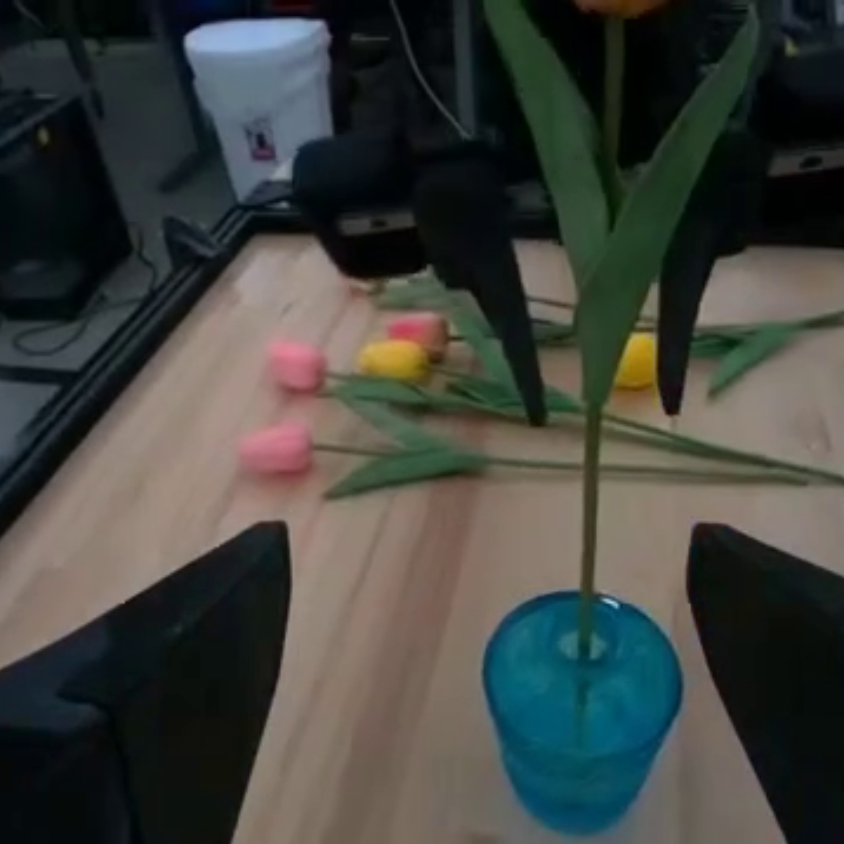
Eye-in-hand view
### Across, is the blue vase bigger than 0.09 m? Write 1 for yes and 0 for no.
0

### Give the 3D distance separating the pink tulip at (277, 446) and the leaf at (413, 467). No need to be exact. Answer in a sentence.
The actual distance between the pink tulip at (277, 446) and the leaf at (413, 467) is close to 0.08 m.

### I want to know how far the leaf at (413, 467) is from the camera. No need to be exact. Answer in a sentence.
The z-distance from the camera to the leaf at (413, 467) is 0.46 m.

